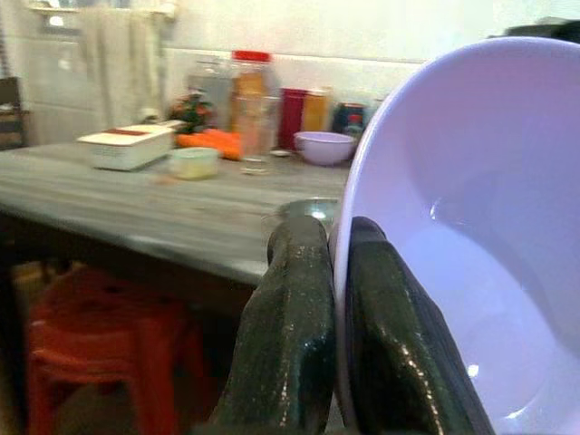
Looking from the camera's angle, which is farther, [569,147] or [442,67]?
[569,147]

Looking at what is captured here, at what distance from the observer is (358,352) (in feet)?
0.200

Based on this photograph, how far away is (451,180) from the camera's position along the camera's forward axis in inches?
4.97

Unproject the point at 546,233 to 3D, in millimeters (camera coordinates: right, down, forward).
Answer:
(92, 7, 130)

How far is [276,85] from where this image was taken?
1.032 m

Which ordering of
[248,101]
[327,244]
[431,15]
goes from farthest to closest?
[431,15] → [248,101] → [327,244]

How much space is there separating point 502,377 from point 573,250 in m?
0.051

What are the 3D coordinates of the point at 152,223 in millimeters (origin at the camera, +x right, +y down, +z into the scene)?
(-176, 14, 474)

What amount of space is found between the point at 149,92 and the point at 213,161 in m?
0.600

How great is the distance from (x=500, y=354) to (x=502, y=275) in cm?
2.8

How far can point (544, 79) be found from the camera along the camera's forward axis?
3.95 inches

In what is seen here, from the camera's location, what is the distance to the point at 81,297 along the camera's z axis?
808 mm

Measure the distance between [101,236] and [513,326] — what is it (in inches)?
17.66

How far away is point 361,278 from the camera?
2.58 inches

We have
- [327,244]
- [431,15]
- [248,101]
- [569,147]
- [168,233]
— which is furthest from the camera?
[431,15]

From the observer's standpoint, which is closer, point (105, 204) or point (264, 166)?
point (105, 204)

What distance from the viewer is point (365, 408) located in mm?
61

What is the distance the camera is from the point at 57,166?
75.8 centimetres

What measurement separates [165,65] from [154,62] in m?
0.038

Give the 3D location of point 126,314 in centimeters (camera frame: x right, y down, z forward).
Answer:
(-34.7, 21.7, 78.1)

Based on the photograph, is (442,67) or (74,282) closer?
(442,67)

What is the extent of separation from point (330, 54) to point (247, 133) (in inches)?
15.70

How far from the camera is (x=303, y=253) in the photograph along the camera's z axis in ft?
0.234
